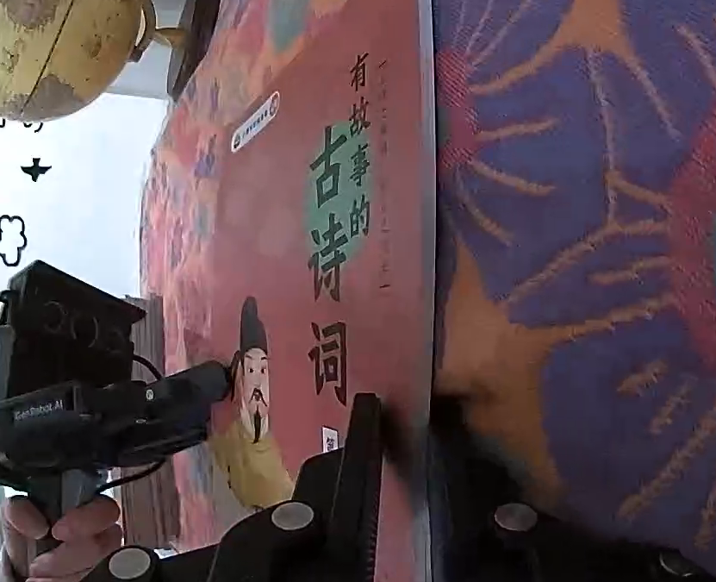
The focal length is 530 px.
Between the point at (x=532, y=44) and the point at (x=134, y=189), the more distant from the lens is the point at (x=134, y=189).
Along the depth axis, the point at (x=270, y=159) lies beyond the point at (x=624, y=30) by 13.8 centimeters.
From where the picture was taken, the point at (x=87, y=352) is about 30.4 centimeters away.
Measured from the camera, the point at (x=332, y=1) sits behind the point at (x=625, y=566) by 11.3 centimeters.
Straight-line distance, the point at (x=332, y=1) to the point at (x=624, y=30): 13.4 centimeters.
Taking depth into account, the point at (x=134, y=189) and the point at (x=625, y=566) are 189.1 centimeters apart.
